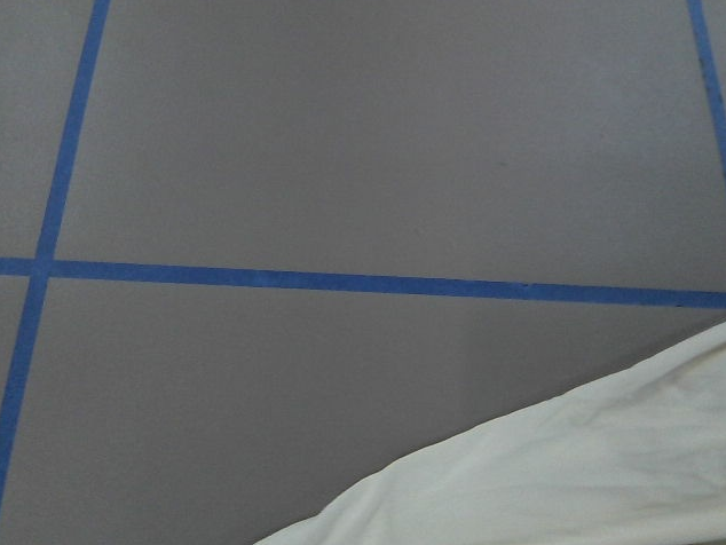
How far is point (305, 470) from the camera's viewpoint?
0.262 m

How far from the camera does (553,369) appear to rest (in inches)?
11.14

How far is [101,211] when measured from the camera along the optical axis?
0.299m

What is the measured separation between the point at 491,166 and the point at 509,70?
0.072m

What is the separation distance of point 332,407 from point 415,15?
0.256m

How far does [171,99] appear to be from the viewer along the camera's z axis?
32.4 centimetres

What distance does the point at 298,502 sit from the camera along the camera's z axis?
0.257m

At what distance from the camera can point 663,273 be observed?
30.3 centimetres

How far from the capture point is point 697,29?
1.180 ft

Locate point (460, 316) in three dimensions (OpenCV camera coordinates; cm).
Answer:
(5.3, 2.4, 29.0)

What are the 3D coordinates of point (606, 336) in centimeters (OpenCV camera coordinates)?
(13.3, 3.5, 29.0)

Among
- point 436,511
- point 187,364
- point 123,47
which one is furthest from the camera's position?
point 123,47

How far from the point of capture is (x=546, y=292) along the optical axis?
29.7cm

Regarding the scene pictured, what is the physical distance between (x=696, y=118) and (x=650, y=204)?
0.240 feet

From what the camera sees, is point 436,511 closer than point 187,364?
Yes

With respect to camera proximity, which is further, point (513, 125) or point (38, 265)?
point (513, 125)

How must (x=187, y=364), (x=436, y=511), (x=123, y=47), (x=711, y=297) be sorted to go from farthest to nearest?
(x=123, y=47) → (x=711, y=297) → (x=187, y=364) → (x=436, y=511)

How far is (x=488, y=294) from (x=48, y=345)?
0.768 feet

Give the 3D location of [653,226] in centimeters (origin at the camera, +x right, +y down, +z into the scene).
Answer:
(17.0, -2.7, 31.2)

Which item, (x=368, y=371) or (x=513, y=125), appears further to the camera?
(x=513, y=125)

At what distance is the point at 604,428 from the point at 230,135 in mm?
262

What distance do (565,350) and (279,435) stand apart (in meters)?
0.157

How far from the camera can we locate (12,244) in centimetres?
29.1
